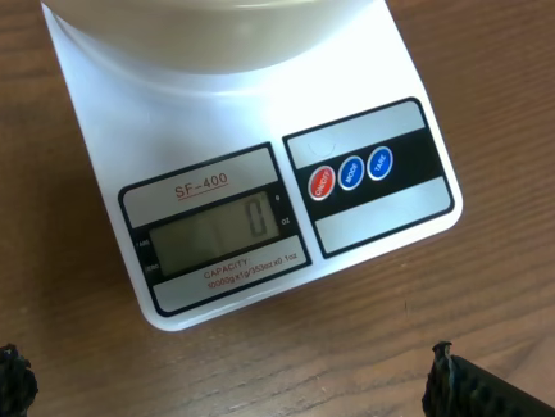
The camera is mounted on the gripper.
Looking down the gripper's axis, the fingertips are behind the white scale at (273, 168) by 3.9 inches.
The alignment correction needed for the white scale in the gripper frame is 0.7 inches to the right and 0.7 inches up.
